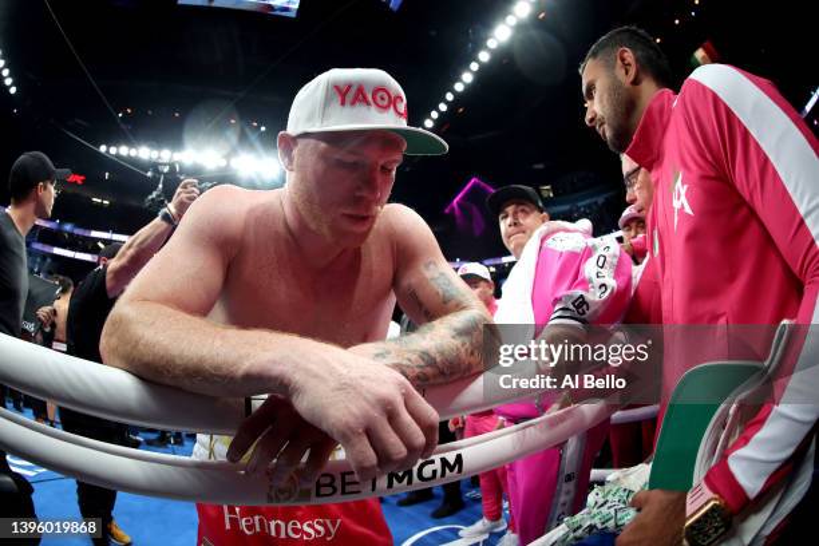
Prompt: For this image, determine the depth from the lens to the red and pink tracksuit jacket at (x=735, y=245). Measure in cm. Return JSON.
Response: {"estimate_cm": 84.1}

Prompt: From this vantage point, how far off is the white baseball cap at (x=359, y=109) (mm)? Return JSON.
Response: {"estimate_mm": 969}

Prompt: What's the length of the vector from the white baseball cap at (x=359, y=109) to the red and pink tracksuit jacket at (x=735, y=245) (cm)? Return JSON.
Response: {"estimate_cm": 61.6}

